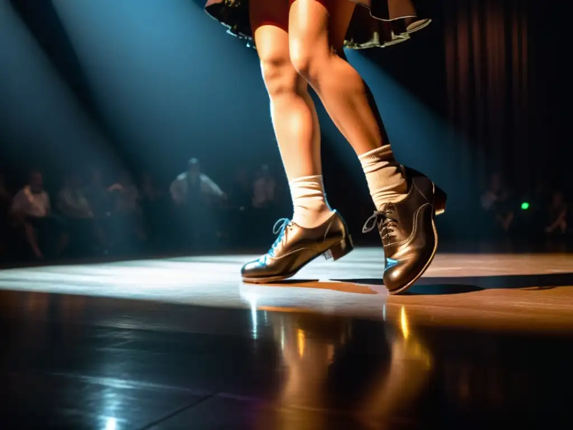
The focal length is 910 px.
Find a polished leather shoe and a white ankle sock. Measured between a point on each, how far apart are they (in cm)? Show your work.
Polished leather shoe: at (409, 232), depth ≈ 176.2 cm
White ankle sock: at (384, 176), depth ≈ 181.1 cm
Difference in the image plane ≈ 12.0 cm
Depth difference = 181.1 - 176.2 = 4.9 cm
Straight-line distance = √(difference in the image plane² + depth difference²) = √(12.0² + 4.9²) = 13.0 cm
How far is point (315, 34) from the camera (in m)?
1.82
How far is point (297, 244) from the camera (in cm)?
195.3
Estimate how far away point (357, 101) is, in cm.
182.2
